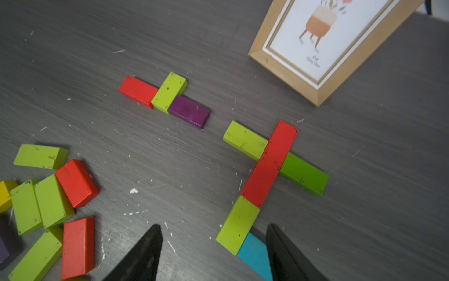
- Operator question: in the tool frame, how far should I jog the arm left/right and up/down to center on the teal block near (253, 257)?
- 0.044 m right / 0.111 m down
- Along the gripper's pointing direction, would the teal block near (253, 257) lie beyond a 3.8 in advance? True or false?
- false
